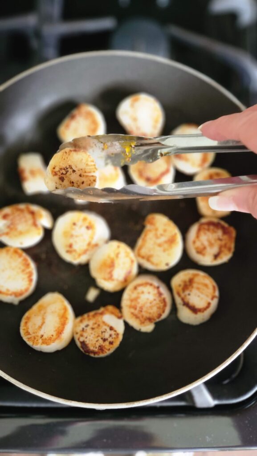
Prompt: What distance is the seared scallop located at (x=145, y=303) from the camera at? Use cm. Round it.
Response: The distance from the camera to the seared scallop located at (x=145, y=303) is 45 centimetres.

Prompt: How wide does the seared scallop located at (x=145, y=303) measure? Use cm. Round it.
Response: The seared scallop located at (x=145, y=303) is roughly 4 centimetres across.

